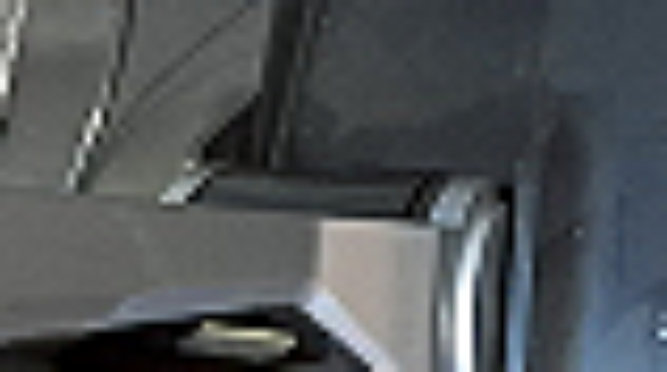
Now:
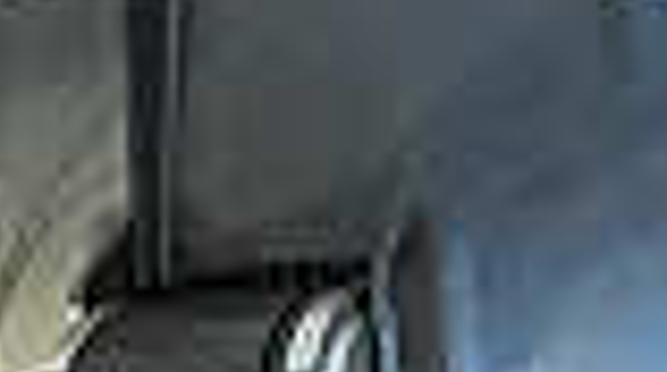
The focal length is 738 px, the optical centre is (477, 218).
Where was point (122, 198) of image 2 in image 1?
[253, 78]
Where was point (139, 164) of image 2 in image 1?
[275, 50]
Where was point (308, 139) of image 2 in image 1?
[452, 52]
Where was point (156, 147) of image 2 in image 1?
[294, 38]
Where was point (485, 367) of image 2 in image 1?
[613, 293]
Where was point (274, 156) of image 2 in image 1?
[413, 64]
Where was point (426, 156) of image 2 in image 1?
[584, 70]
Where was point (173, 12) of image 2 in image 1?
out of view
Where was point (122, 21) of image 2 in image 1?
out of view
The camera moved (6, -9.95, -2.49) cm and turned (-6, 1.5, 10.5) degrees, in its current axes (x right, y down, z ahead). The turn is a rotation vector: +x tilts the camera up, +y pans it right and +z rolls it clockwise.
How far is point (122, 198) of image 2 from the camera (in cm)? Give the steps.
Same point in image 1: (253, 78)
Lens distortion: small
With the camera's turn undone = (253, 78) rotated by (6, -1.5, -10.5) degrees = (197, 42)
Parallax in y = 42 − 198 = -156 px
Pixels from centre = 42 − 218 = -176 px
Depth = (focal length × move down − pixels from centre × move ahead) / parallax = (738 × (-9.95) − (-176) × (-2.49)) / (-156) = (-7343.1 − 438.24) / (-156) = -7781.34 / (-156) = 49.9 cm
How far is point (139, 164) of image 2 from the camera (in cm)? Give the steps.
Same point in image 1: (275, 50)
Lens distortion: small
With the camera's turn undone = (275, 50) rotated by (6, -1.5, -10.5) degrees = (213, 9)
Parallax in y = 9 − 164 = -155 px
Pixels from centre = 9 − 218 = -209 px
Depth = (focal length × move down − pixels from centre × move ahead) / parallax = (738 × (-9.95) − (-209) × (-2.49)) / (-155) = (-7343.1 − 520.41) / (-155) = -7863.51 / (-155) = 50.7 cm
